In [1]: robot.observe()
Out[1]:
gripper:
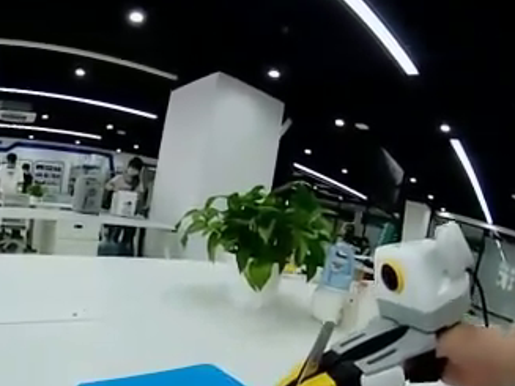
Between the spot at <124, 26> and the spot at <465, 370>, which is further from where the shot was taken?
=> The spot at <124, 26>.
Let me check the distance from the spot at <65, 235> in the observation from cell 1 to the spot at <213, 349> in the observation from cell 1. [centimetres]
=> 234.1 cm.
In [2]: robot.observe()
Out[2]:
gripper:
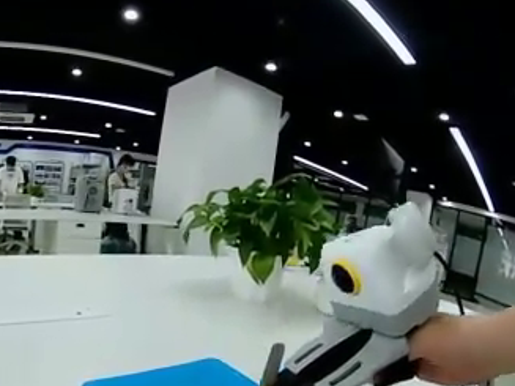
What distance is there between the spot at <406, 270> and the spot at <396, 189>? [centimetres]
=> 214.2 cm.
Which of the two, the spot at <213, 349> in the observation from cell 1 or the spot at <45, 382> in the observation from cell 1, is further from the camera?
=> The spot at <213, 349> in the observation from cell 1.
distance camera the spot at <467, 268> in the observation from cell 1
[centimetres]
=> 22.3 cm.
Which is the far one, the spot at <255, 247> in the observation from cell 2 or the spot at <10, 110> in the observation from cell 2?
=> The spot at <10, 110> in the observation from cell 2.
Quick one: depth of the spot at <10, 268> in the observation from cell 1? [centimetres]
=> 68.2 cm.
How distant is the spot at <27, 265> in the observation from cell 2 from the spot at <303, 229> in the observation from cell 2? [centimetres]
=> 74.7 cm.
